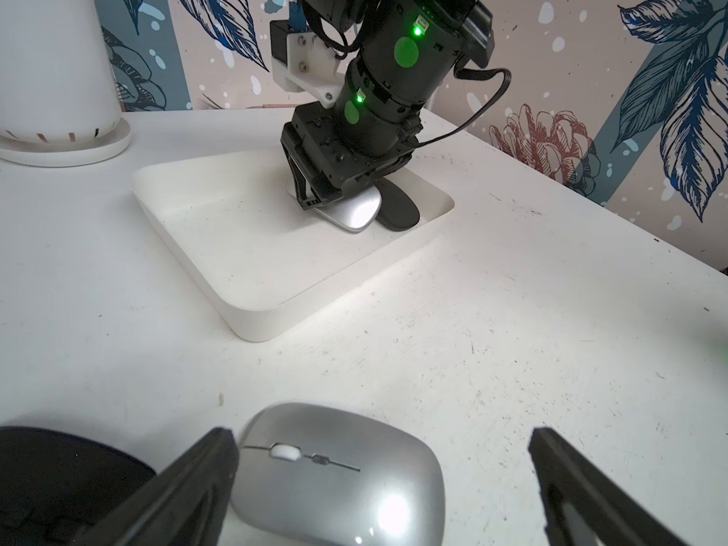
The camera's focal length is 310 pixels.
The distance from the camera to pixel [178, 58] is 47.4 cm.
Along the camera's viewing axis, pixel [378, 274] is 29.8 cm out.
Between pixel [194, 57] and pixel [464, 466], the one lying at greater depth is pixel [194, 57].
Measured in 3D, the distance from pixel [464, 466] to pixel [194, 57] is 61.1 cm.
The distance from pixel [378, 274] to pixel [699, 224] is 63.9 cm.
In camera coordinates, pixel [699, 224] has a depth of 51.2 cm.
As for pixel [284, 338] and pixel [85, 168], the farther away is pixel [85, 168].
